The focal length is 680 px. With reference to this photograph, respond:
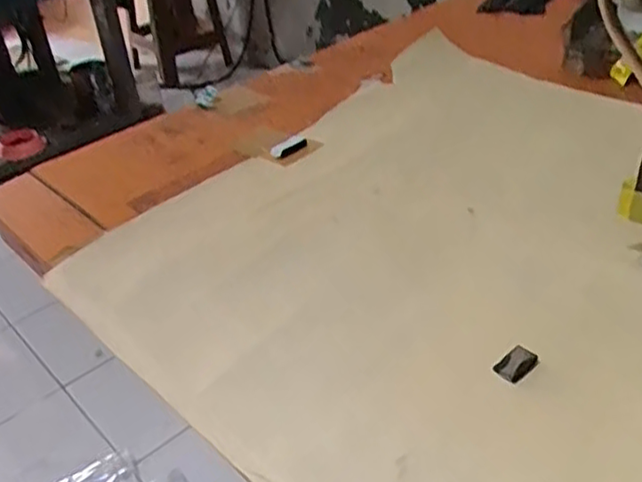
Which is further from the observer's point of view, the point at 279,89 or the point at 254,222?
the point at 279,89

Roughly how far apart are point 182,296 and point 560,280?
0.790 feet

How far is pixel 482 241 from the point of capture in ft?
1.537

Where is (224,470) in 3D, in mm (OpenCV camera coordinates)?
(-204, 485, 1426)

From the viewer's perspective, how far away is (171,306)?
436 millimetres

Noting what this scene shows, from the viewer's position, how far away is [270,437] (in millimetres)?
345

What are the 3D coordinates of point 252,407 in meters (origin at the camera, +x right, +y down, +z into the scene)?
(-0.036, 0.089, 0.361)

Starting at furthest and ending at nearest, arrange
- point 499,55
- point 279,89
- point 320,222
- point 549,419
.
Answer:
1. point 499,55
2. point 279,89
3. point 320,222
4. point 549,419

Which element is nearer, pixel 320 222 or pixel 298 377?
pixel 298 377

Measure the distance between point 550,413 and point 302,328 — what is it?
0.491 feet

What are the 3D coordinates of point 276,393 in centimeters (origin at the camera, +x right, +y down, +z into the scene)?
(-2.4, 8.3, 36.8)

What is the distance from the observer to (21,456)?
1.664 meters

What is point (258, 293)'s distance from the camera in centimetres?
44.0

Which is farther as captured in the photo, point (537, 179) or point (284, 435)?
point (537, 179)

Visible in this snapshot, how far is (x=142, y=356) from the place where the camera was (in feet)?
1.327

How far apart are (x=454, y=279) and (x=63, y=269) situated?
0.894 ft

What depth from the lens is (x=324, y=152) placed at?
596 mm

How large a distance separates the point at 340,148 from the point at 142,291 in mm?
233

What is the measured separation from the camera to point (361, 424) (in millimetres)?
346

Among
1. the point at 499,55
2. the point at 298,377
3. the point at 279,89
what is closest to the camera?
the point at 298,377

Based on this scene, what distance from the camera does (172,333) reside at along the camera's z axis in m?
0.417

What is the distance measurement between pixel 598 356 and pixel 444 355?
82 mm

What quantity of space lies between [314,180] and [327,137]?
0.080 m
